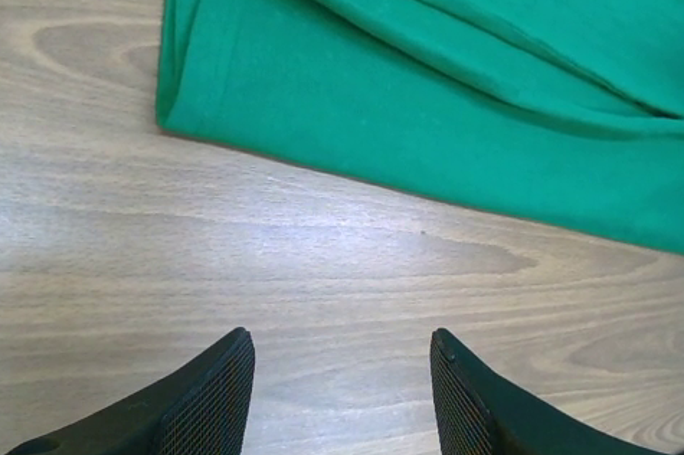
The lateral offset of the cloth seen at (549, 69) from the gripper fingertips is 5.0 in right.
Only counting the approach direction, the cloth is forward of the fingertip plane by 9.8 in.
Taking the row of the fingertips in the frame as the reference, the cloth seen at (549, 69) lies above it.
